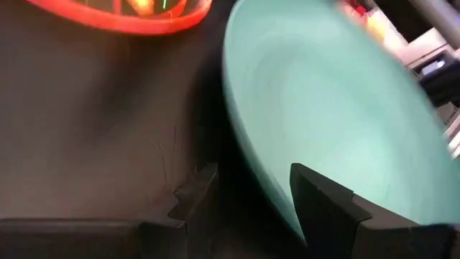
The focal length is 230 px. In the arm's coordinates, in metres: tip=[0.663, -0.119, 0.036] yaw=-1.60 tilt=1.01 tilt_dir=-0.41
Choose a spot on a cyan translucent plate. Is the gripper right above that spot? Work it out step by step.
Cyan translucent plate: pixel (321, 121)
Spot straight below the gripper: (228, 186)
Offset right in the image ≈ 0.078 m
Offset up in the image ≈ 0.064 m
Image right, in the arm's axes = (cos(yaw), sin(yaw)) = (cos(-1.60), sin(-1.60)) = (-0.029, -1.000)
Image up, in the arm's axes = (-sin(yaw), cos(yaw)) = (1.000, -0.029)
Move = offset right × image right + offset up × image up = 0.078 × (-0.029, -1.000) + 0.064 × (1.000, -0.029) = (0.062, -0.080) m
Goal = tip + move = (0.663, -0.119) + (0.062, -0.080) = (0.725, -0.199) m
Length of the move = √(0.062² + (-0.080)²) = 0.101 m
Lined up (within 0.02 m)? 0.101 ≥ 0.02, so no
